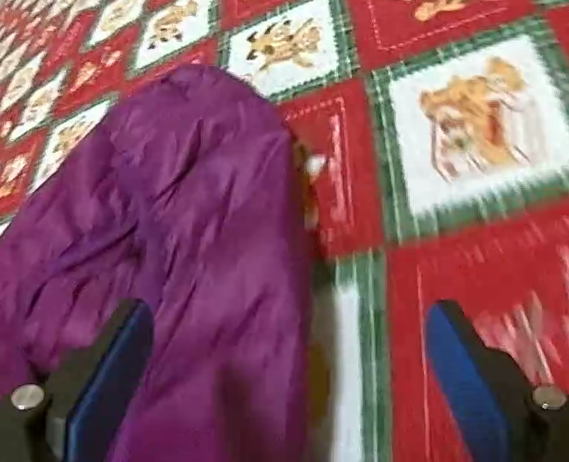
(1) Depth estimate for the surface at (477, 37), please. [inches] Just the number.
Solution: 7
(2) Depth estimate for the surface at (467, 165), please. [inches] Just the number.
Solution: 6
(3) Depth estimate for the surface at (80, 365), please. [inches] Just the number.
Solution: 3
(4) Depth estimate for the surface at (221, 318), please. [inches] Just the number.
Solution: 6
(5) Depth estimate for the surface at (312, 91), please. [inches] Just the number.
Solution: 8
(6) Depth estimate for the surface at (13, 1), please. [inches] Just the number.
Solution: 32
